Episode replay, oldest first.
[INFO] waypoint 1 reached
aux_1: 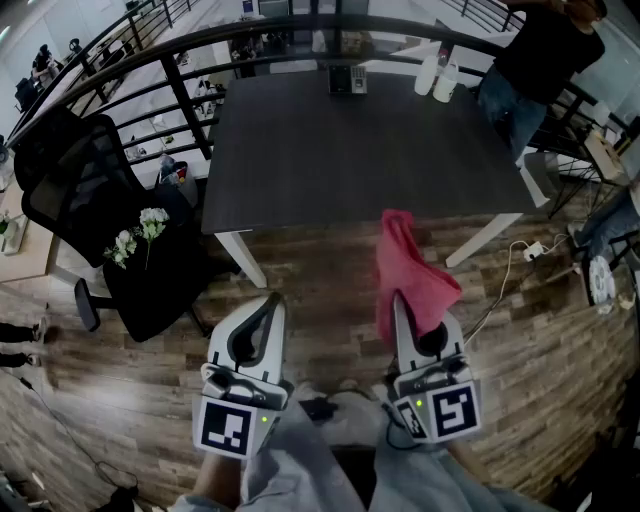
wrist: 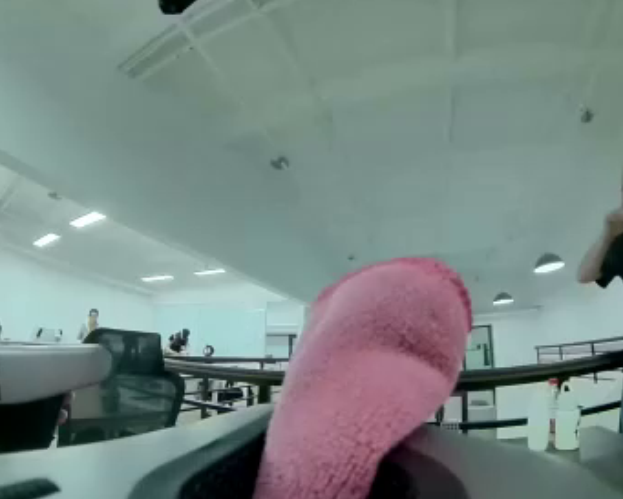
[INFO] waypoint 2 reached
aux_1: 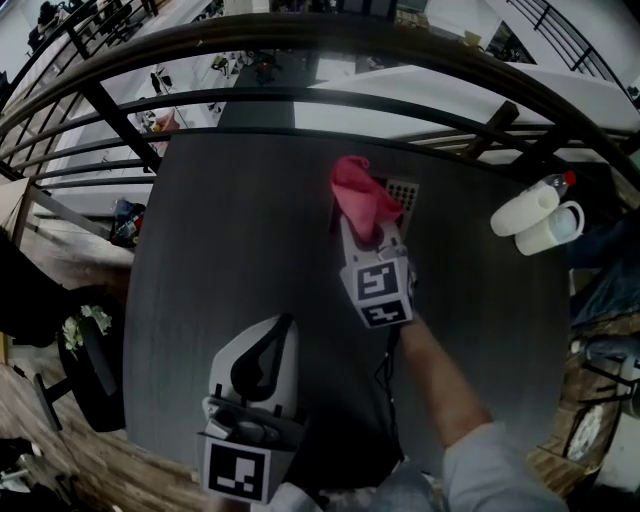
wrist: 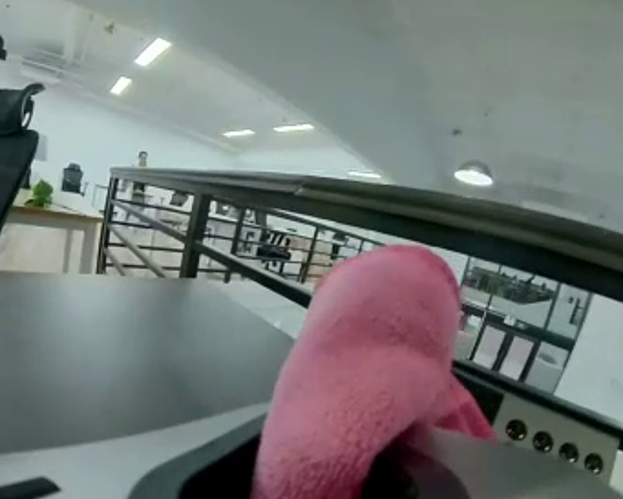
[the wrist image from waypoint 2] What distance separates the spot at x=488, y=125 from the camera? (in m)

3.69m

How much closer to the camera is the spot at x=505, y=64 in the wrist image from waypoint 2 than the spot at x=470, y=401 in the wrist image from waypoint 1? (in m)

4.50m

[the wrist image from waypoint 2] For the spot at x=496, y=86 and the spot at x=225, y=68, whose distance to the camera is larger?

the spot at x=496, y=86

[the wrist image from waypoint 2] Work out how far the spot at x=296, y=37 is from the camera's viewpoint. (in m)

2.45m

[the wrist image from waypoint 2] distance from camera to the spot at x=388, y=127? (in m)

3.92m

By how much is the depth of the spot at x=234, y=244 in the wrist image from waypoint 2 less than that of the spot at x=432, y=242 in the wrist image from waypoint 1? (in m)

2.65m

